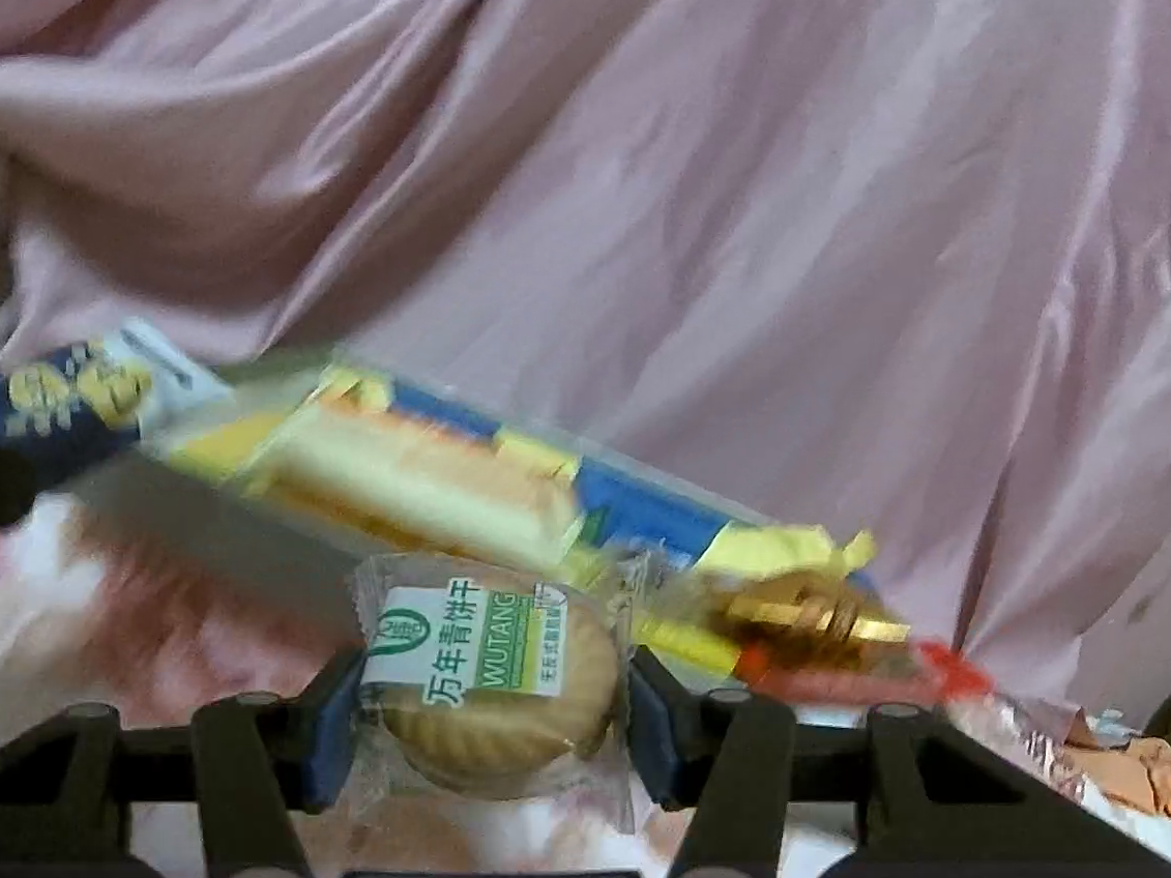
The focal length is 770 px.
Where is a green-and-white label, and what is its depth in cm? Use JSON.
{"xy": [452, 641], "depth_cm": 12.8}
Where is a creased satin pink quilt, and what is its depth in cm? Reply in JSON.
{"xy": [815, 137], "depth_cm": 46.7}
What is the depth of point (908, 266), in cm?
48.7
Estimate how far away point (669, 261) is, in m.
0.527
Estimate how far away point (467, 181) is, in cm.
54.5
